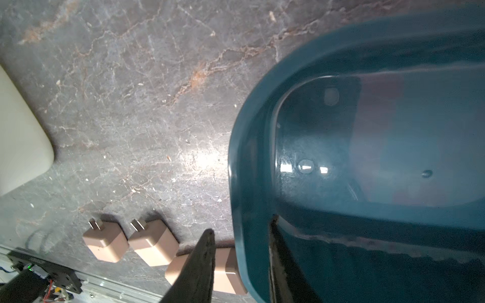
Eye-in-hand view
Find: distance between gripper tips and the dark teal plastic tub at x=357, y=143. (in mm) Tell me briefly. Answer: Estimated at 103 millimeters.
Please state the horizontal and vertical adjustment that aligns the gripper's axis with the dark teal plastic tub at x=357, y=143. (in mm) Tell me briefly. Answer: Go 84 millimeters to the right and 36 millimeters up.
